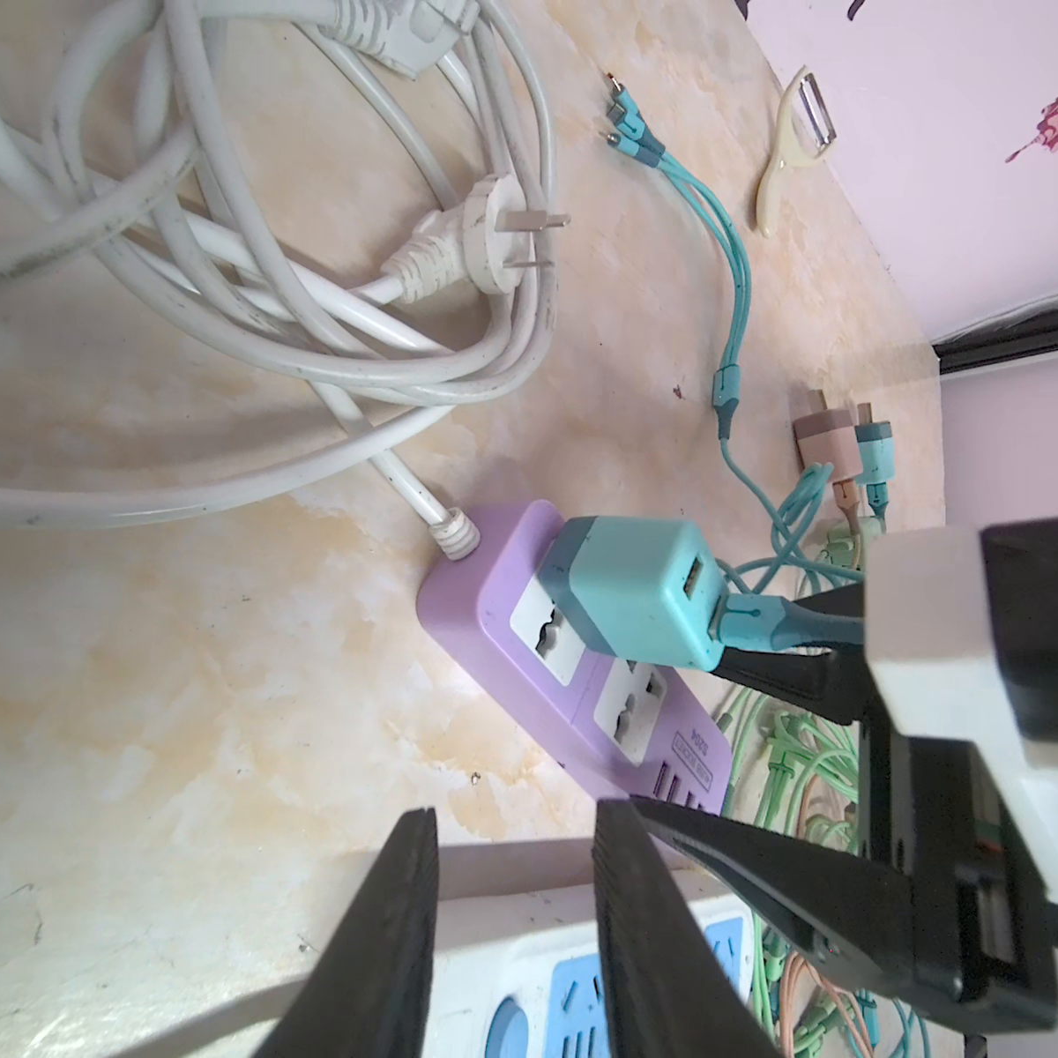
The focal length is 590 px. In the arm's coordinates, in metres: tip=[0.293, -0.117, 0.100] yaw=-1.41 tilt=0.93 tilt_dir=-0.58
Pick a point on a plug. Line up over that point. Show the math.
Plug: pixel (642, 597)
Spot straight below the gripper: (281, 750)
Error right in the image ≈ 0.067 m
Error up in the image ≈ 0.038 m
Image right, in the arm's axes = (cos(yaw), sin(yaw)) = (cos(-1.41), sin(-1.41)) = (0.160, -0.987)
Image up, in the arm's axes = (-sin(yaw), cos(yaw)) = (0.987, 0.160)
Move = error right × image right + error up × image up = 0.067 × (0.160, -0.987) + 0.038 × (0.987, 0.160) = (0.048, -0.060) m
New position = tip + move = (0.293, -0.117) + (0.048, -0.060) = (0.341, -0.177) m
Length of the move = √(0.048² + (-0.060)²) = 0.077 m
Lined up already (within 0.02 m)? 0.077 ≥ 0.02, so no
